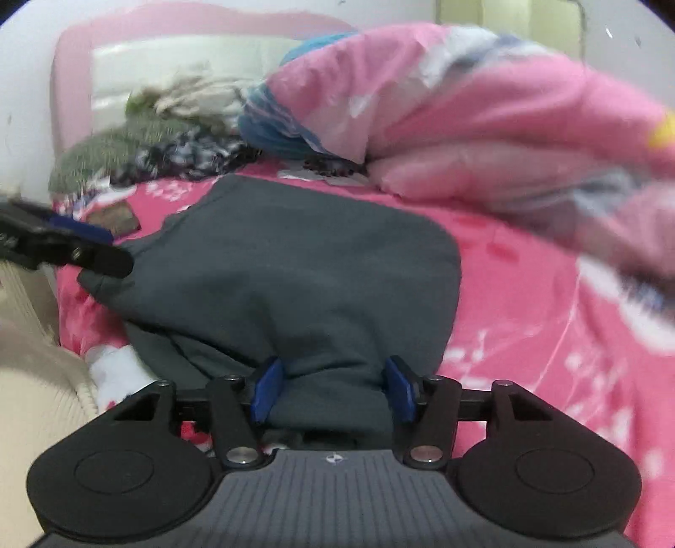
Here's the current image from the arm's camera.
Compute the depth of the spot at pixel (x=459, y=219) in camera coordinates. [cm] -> Maybe 39.9 centimetres.
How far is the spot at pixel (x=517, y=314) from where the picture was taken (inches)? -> Estimated at 9.0 inches.
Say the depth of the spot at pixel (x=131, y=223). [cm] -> Depth: 34.1 centimetres.
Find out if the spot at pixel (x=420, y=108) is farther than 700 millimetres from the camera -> nope
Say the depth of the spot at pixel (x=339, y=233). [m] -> That's 0.246 metres.
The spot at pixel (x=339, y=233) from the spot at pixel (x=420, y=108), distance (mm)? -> approx 258 millimetres
